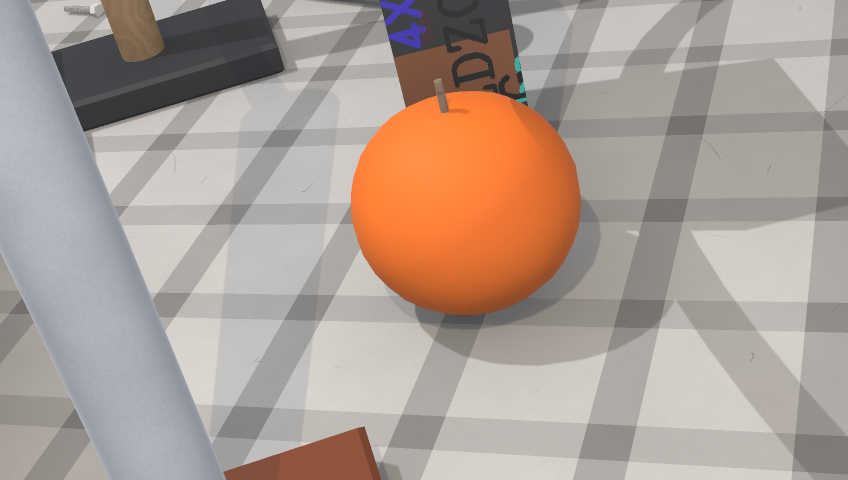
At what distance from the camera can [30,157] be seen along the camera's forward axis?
0.758 ft

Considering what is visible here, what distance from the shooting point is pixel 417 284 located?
0.376 meters

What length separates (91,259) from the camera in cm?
24.6

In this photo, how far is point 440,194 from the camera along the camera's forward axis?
14.26 inches

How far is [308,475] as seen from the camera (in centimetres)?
33.6

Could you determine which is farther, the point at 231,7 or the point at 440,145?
the point at 231,7

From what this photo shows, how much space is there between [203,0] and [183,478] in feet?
1.438

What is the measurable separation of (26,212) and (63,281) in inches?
0.64

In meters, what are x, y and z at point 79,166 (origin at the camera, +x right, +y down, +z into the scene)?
(-0.064, -0.014, 0.239)

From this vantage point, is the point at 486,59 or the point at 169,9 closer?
the point at 486,59

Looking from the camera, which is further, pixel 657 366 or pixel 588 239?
pixel 588 239

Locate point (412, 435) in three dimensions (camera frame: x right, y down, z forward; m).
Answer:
(-0.003, 0.055, 0.363)

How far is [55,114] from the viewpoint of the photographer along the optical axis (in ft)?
0.763

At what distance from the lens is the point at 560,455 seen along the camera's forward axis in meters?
0.344

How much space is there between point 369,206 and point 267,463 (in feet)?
0.266

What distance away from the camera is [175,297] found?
447 millimetres

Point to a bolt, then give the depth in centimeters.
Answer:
(91, 9), 68.3 centimeters

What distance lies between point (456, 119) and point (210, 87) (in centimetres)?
22.8
